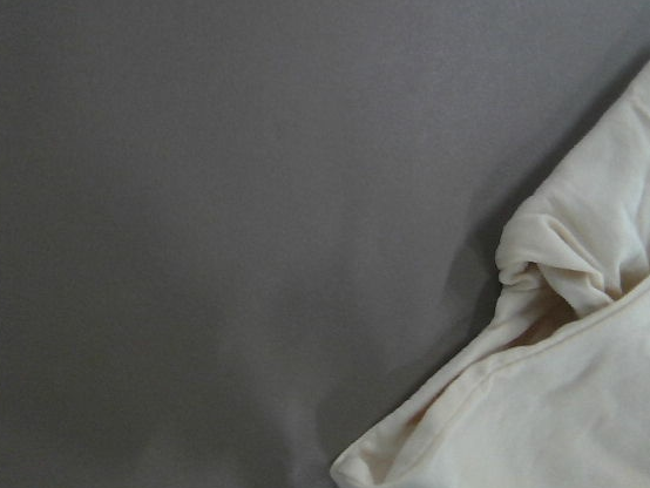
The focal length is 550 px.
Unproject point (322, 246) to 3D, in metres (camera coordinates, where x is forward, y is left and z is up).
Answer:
(0.166, 0.001, -0.001)

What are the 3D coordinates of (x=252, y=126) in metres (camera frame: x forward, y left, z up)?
(0.162, 0.021, 0.035)

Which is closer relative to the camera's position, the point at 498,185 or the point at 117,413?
the point at 117,413

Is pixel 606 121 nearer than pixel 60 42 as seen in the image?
No

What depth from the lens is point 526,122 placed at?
19.1 cm

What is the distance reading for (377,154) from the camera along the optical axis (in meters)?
0.173

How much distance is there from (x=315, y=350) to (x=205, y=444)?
0.040 metres

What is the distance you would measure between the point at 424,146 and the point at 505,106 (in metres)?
0.036

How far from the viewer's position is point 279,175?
16.3 cm

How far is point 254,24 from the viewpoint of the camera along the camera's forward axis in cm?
16.3

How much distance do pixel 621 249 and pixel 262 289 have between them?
0.112m

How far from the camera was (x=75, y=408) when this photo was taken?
14.4 cm

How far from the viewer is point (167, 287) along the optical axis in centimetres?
15.2

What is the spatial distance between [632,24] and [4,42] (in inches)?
8.51

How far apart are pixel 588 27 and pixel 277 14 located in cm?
11.9

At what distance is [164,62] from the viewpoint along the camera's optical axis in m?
0.155

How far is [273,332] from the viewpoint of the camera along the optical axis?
16.0 centimetres

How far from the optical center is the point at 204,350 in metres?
0.154

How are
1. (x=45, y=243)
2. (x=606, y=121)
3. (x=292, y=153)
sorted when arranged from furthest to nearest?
(x=606, y=121) → (x=292, y=153) → (x=45, y=243)

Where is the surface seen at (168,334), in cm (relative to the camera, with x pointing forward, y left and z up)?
(15.2, 4.3, -2.5)

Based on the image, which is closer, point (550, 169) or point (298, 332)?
point (298, 332)

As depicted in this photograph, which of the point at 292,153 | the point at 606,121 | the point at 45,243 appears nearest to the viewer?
the point at 45,243

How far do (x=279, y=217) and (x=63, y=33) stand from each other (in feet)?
0.250
